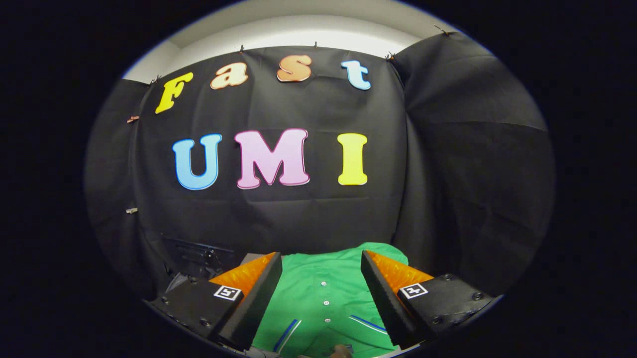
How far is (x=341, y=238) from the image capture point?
0.82m

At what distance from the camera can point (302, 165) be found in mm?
761

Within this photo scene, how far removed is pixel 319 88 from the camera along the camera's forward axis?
73.5 centimetres

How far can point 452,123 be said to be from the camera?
47.9cm

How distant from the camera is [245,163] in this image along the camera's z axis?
2.312 ft

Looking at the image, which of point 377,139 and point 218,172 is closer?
point 218,172

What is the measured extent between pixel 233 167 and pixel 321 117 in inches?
20.32

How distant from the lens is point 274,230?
76.2 cm

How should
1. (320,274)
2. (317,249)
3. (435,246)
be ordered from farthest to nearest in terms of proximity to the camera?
(317,249) > (435,246) > (320,274)

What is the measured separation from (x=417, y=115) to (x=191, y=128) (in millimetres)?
1214

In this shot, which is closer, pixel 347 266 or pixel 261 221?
pixel 347 266

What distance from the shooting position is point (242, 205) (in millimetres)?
718

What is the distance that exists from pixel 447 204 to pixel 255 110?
104.4 centimetres

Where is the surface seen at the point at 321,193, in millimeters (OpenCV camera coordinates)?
(-4, 43, 787)

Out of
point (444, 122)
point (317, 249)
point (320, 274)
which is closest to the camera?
point (320, 274)

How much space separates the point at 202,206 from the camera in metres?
0.67

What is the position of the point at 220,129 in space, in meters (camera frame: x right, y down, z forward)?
(-0.514, -0.325, 0.656)

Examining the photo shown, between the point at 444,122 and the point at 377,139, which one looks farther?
the point at 377,139

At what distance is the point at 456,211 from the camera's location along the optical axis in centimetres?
51.1

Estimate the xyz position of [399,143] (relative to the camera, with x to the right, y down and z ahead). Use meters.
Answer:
(0.413, -0.257, 0.777)

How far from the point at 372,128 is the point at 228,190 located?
0.82 metres

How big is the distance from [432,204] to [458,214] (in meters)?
0.16

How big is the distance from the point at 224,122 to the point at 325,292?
0.88 metres
